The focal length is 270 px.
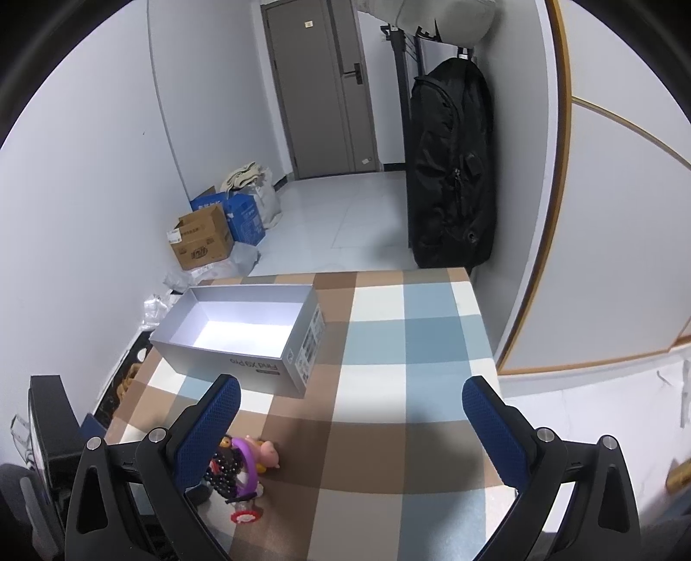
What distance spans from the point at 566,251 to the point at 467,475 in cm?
34.7

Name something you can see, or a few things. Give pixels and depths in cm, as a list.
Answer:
- black bag [449,172]: 38.8 cm

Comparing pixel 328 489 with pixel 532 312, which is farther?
pixel 532 312

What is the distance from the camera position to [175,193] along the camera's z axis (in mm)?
1053

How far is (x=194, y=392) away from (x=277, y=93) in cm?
257.7

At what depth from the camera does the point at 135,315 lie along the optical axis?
85.9cm

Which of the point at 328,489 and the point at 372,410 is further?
the point at 372,410

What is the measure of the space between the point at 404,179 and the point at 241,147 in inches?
52.27

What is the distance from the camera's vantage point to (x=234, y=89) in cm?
135.2

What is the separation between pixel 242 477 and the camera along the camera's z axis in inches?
5.93

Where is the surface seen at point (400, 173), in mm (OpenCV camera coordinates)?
(431, -1148, 2192)

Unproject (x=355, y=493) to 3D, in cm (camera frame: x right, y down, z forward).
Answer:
(0.2, 14.6, 16.3)

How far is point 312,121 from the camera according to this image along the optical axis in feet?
6.630

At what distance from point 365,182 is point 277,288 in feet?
6.665

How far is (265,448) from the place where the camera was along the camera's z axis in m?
0.178

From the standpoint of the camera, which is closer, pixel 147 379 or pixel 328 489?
pixel 328 489

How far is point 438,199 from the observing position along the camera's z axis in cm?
43.3

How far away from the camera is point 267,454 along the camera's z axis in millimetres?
175
